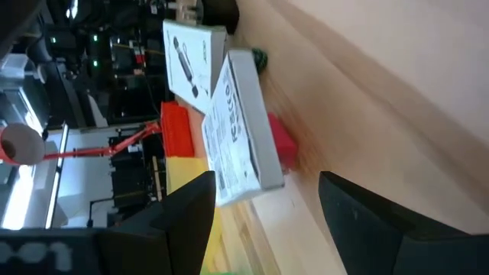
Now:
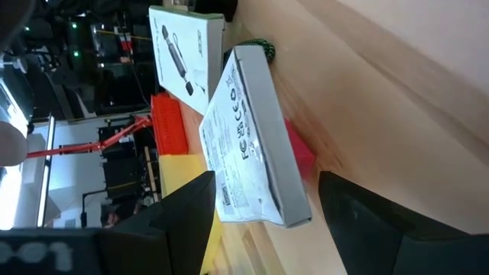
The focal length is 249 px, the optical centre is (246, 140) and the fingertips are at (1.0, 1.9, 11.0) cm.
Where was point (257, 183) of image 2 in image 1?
[242, 158]
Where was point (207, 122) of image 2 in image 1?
[208, 118]
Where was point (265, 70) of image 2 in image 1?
[252, 68]
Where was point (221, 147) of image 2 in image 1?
[218, 136]
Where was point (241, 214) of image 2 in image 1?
[232, 192]
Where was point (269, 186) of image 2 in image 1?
[250, 158]
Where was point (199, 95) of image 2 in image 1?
[202, 96]
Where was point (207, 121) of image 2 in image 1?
[208, 116]
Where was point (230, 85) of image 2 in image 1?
[225, 83]
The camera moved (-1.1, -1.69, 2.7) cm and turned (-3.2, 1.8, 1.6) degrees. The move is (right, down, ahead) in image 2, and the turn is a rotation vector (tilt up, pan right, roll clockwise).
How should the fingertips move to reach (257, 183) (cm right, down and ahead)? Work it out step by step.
In image 1: (242, 158)
Lens distortion: small
With the camera's turn undone = (242, 158) rotated by (3.2, -1.8, -1.6) degrees = (234, 144)
Disparity in y = 144 − 183 = -39 px
Pixels from centre = 144 − 140 = 4 px
Depth = (focal length × move down − pixels from centre × move ahead) / disparity = (249 × (-1.69) − 4 × 2.7) / (-39) = (-420.81 − 10.8) / (-39) = -431.61 / (-39) = 11.1 cm
Right of the camera = (x − centre x) × depth / focal length = (257 − 246) × 11.1 / 249 = 0.5 cm
Down from the camera = (y − centre y) × depth / focal length = (183 − 140) × 11.1 / 249 = 1.9 cm
Offset = (right, down, depth) − fingertips = (0.5, 1.9, 11.1) − (1.0, 1.9, 11.0) = (-0.5, 0.0, 0.1) cm
Would the fingertips close on that exact spot? yes
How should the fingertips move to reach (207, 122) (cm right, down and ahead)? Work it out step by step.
In image 1: (208, 118)
Lens distortion: small
With the camera's turn undone = (208, 118) rotated by (3.2, -1.8, -1.6) degrees = (199, 105)
Disparity in y = 105 − 122 = -17 px
Pixels from centre = 105 − 140 = -35 px
Depth = (focal length × move down − pixels from centre × move ahead) / disparity = (249 × (-1.69) − (-35) × 2.7) / (-17) = (-420.81 − (-94.5)) / (-17) = -326.31 / (-17) = 19.2 cm
Right of the camera = (x − centre x) × depth / focal length = (207 − 246) × 19.2 / 249 = -3.0 cm
Down from the camera = (y − centre y) × depth / focal length = (122 − 140) × 19.2 / 249 = -1.4 cm
Offset = (right, down, depth) − fingertips = (-3.0, -1.4, 19.2) − (1.0, 1.9, 11.0) = (-4.0, -3.3, 8.2) cm
Would the fingertips close on that exact spot? no
